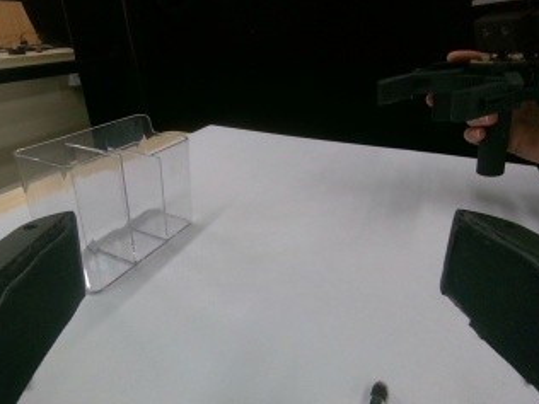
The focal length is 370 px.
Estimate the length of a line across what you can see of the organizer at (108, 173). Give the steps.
Physical size ≈ 11.8 cm
Opposite edges: (94, 128), (134, 264)
Size in the image = √((134 − 94)² + (264 − 128)²) = 142 px
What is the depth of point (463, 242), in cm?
7.8
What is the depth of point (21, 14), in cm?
201.6
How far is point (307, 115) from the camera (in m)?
1.12
